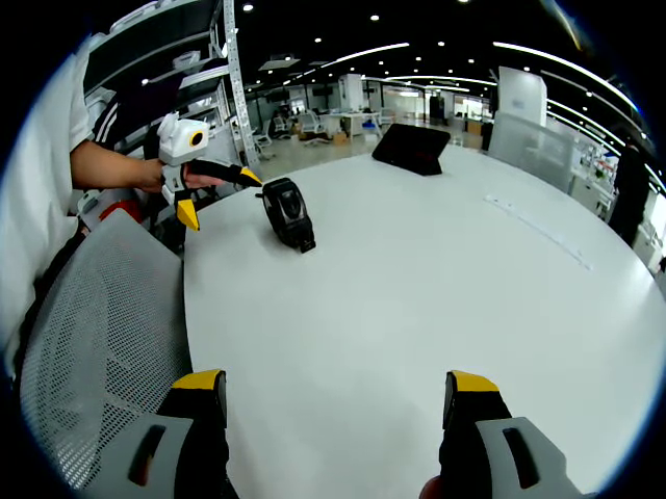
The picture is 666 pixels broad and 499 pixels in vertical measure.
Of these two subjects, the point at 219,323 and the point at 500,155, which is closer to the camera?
the point at 219,323

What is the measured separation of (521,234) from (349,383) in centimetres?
36.9

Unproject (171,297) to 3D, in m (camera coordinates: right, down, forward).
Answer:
(-0.246, 0.050, 0.259)

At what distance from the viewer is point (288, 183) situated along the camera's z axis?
28.9cm

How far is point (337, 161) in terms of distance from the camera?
2.000 ft

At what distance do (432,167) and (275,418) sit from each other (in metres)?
0.570

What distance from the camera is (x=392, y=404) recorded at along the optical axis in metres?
0.141

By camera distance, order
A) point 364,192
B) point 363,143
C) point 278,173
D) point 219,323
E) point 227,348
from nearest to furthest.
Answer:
1. point 227,348
2. point 219,323
3. point 364,192
4. point 278,173
5. point 363,143

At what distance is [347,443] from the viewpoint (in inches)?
4.78

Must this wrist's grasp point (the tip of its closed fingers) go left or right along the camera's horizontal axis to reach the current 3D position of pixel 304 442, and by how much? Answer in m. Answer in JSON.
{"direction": "left", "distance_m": 0.027}

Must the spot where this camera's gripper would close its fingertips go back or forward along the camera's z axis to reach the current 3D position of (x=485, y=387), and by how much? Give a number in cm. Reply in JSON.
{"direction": "back", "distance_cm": 4.8}

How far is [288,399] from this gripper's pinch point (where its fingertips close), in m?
0.068

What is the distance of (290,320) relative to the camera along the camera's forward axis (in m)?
0.211

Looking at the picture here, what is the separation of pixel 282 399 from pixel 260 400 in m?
0.019

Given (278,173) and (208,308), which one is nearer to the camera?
(208,308)

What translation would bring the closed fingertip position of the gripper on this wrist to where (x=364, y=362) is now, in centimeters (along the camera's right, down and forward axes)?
(2.0, 2.1, 4.7)

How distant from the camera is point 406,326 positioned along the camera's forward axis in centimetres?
19.4

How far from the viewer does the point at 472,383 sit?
0.084 meters

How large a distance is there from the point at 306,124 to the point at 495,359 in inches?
208.90

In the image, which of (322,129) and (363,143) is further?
(322,129)

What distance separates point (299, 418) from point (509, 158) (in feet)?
4.002

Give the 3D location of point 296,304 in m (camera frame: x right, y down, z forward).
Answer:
(-0.042, 0.042, 0.227)

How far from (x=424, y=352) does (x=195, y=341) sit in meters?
0.234

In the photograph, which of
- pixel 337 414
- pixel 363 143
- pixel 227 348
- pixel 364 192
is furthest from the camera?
pixel 363 143

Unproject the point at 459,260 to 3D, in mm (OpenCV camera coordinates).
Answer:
(158, -5, 252)

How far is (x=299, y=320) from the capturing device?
0.211m

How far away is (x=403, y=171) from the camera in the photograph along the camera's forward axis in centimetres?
50.9
